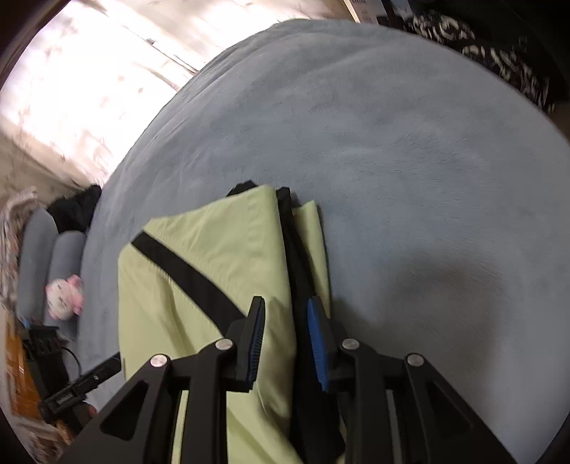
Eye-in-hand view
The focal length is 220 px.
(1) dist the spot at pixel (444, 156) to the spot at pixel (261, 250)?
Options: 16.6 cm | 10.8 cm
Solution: 16.6 cm
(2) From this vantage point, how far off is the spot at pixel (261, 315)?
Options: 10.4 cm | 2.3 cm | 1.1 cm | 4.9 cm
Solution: 10.4 cm
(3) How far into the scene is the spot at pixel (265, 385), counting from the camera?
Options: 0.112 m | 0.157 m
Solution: 0.112 m
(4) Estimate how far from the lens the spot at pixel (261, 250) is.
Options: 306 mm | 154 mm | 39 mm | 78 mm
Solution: 154 mm
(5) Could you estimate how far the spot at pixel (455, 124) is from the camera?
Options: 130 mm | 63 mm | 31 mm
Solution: 130 mm
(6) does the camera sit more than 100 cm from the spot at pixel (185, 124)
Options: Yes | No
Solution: No
